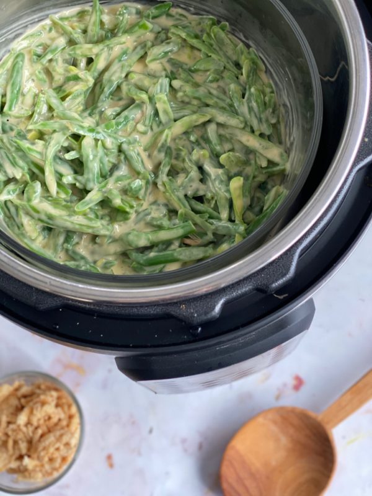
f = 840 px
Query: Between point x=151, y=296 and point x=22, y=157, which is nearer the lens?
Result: point x=151, y=296
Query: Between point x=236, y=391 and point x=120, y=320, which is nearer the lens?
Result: point x=120, y=320
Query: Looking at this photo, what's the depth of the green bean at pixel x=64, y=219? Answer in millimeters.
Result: 475
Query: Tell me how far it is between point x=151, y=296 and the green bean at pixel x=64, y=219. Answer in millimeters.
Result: 96
